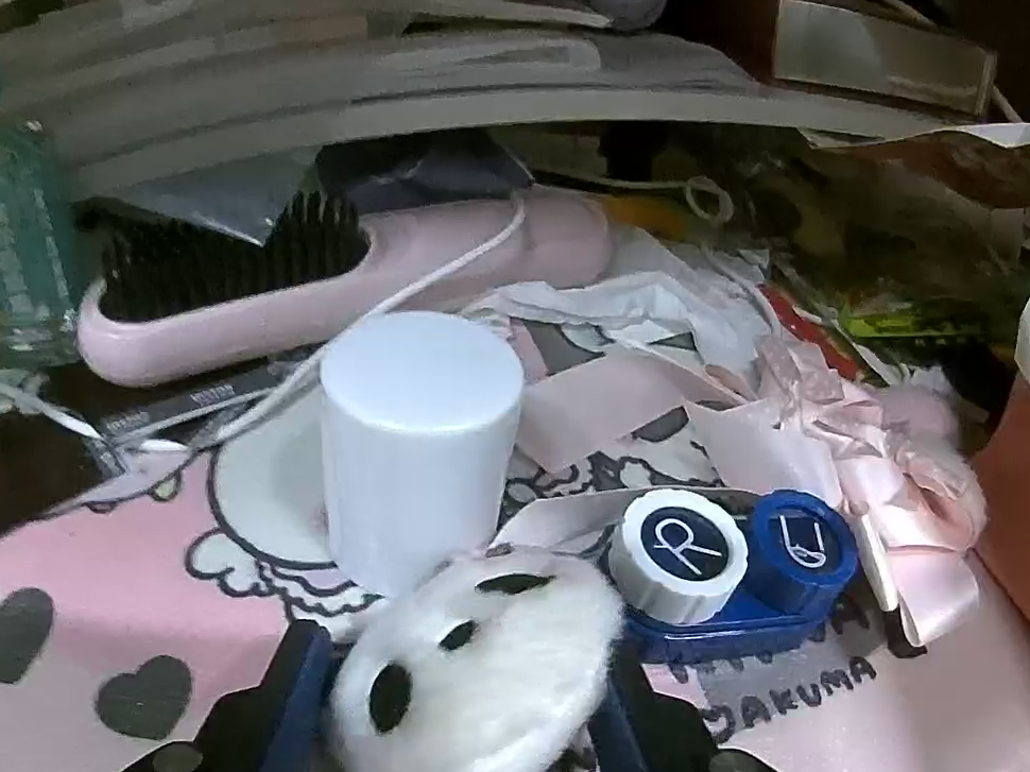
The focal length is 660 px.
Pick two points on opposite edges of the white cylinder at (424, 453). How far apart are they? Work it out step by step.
Actual span: about 3.7 cm
Edges: (322, 456), (512, 452)
Apparent span = sqrt((512 - 322)^2 + (456 - 452)^2) = 190 px
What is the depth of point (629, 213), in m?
0.26
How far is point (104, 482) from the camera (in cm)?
16.0
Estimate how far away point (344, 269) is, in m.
0.19
